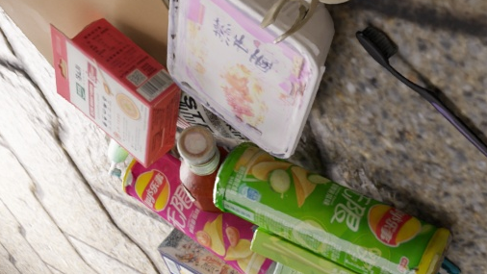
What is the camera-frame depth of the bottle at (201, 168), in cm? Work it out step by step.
Edge pixels: (196, 125), (205, 211)
Real size parallel to the image plane ≈ 8.7 cm
Size in the image = √((205 − 196)² + (211 − 125)²) = 86 px
Focal length ≈ 880 px
Depth = focal length × real size ÷ size in the image = 880 × 8.7 ÷ 86 = 89.0 cm
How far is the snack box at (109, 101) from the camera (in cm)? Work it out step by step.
Edge pixels: (50, 29), (175, 135)
Real size parallel to the image plane ≈ 15.7 cm
Size in the image = √((175 − 50)² + (135 − 29)²) = 164 px
Depth = focal length × real size ÷ size in the image = 880 × 15.7 ÷ 164 = 84.2 cm
